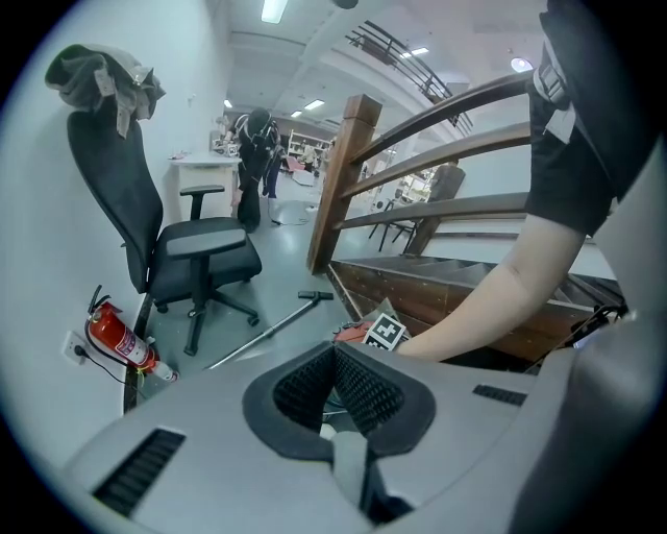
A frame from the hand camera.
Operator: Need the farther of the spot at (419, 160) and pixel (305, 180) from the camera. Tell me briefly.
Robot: Farther: pixel (305, 180)
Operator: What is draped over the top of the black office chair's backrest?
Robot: A grey piece of cloth or clothing is draped over the top of the backrest.
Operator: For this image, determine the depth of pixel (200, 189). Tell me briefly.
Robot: Roughly 66.6 cm from the viewpoint.
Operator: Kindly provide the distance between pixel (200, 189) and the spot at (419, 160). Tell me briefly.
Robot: Roughly 106.6 cm.
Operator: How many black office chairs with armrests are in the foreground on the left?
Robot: One chair
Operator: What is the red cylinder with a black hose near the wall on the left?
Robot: It is a fire extinguisher.
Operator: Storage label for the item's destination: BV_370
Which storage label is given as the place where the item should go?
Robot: The item should go to the place labelled BV_370.
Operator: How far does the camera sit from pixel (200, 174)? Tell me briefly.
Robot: I'd say 80.4 cm.
